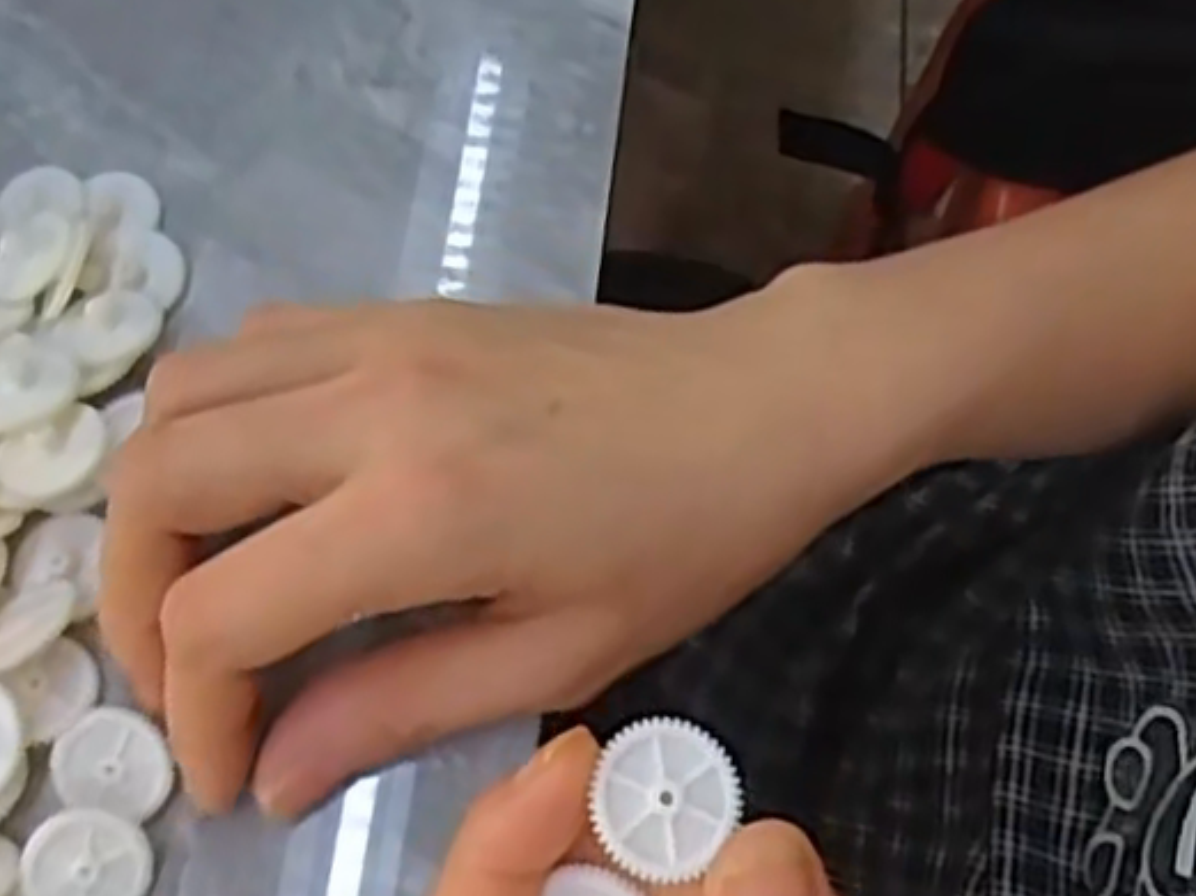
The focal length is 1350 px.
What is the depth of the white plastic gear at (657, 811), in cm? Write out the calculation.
Opposite edges: (665, 717), (665, 885)
Actual size ≈ 2.5 cm
Size in the image = 885 − 717 = 168 px
Depth = focal length × actual size ÷ size in the image = 1350 × 2.5 ÷ 168 = 20.1 cm
